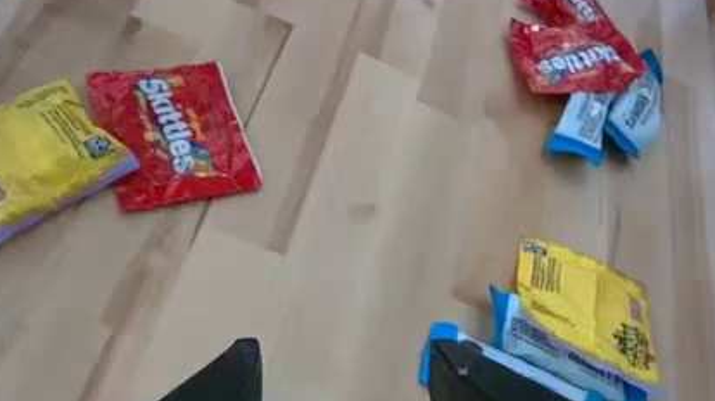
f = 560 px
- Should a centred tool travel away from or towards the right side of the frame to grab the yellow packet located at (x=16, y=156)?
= away from
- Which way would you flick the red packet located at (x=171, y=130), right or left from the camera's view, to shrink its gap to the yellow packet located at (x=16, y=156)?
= left
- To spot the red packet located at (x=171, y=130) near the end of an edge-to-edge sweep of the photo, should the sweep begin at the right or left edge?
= right
